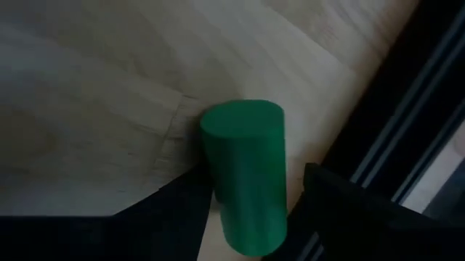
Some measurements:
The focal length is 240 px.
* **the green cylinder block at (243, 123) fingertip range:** 3.7 cm
